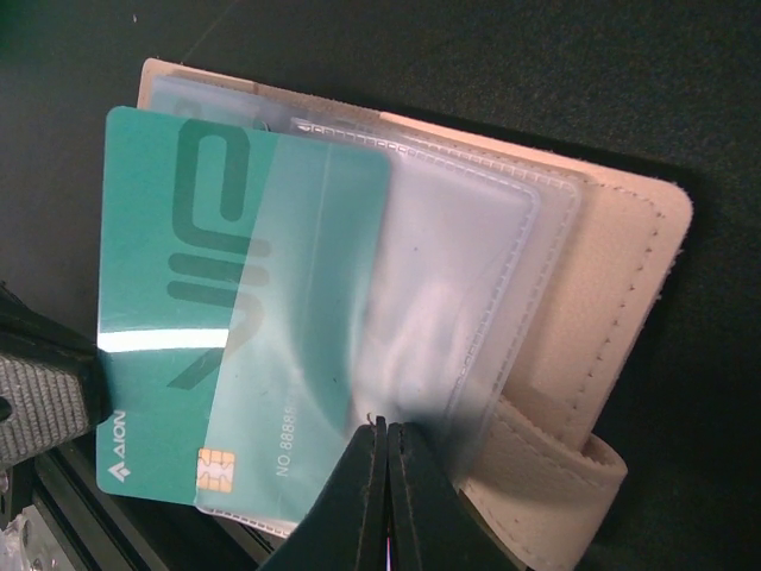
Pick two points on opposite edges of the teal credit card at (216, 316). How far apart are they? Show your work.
Actual span ≈ 5.6 cm
Edge pixels: (99, 297), (355, 339)
Apparent span = √((355 - 99)² + (339 - 297)²) = 259 px
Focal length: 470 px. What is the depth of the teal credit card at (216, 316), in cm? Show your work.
Depth = focal length · actual span / apparent span = 470 · 5.6 / 259 = 10.2 cm
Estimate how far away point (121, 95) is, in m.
0.166
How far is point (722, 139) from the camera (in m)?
0.066
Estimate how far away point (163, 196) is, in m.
0.093
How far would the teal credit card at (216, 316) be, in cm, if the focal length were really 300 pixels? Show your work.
Depth = focal length · actual span / apparent span = 300 · 5.6 / 259 = 6.5 cm
